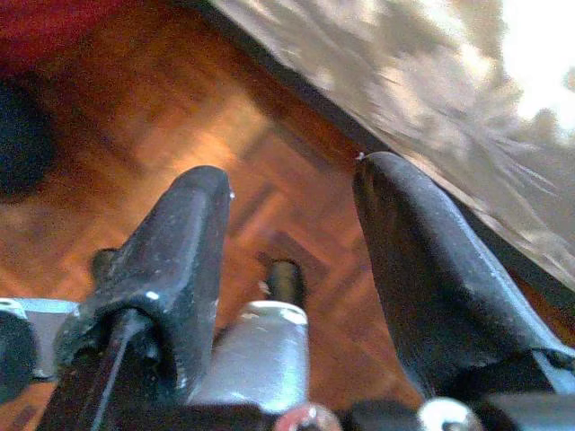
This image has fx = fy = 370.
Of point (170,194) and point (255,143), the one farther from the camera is point (255,143).
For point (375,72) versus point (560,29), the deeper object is point (375,72).
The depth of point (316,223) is 26.5 inches.
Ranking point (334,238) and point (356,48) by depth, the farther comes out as point (334,238).
